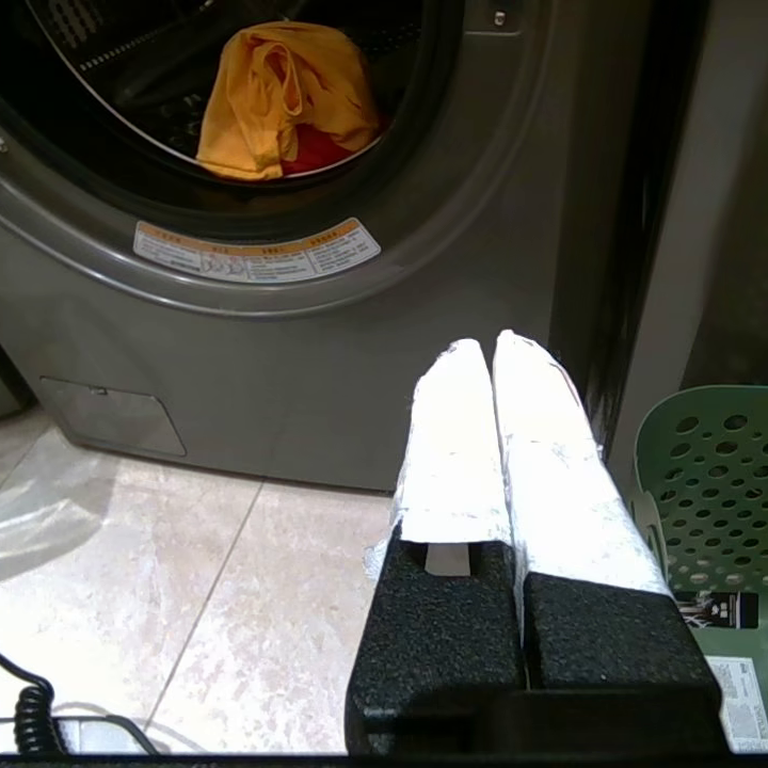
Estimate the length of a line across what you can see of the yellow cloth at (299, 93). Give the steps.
Actual size ≈ 16.5 cm
Edge pixels: (204, 116), (366, 77)
Apparent size = √((366 − 204)² + (116 − 77)²) = 167 px
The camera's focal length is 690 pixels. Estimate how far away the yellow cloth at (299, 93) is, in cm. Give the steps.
Distance = focal length × actual size / apparent size = 690 × 16.5 / 167 = 68.2 cm
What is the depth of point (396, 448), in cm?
78.1
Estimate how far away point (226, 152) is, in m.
0.68
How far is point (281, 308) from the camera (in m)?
0.64
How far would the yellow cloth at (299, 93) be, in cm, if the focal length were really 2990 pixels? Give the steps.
Distance = focal length × actual size / apparent size = 2990 × 16.5 / 167 = 295.4 cm
